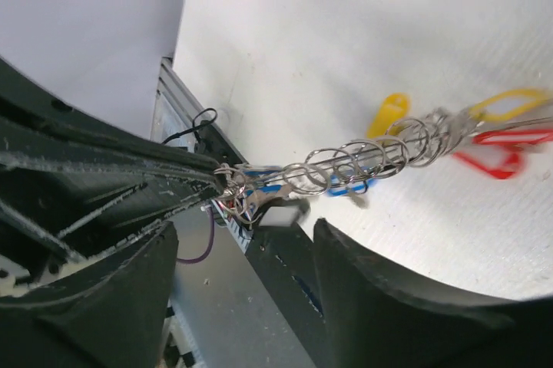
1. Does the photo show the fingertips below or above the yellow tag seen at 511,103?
below
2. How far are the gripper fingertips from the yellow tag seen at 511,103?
199 mm
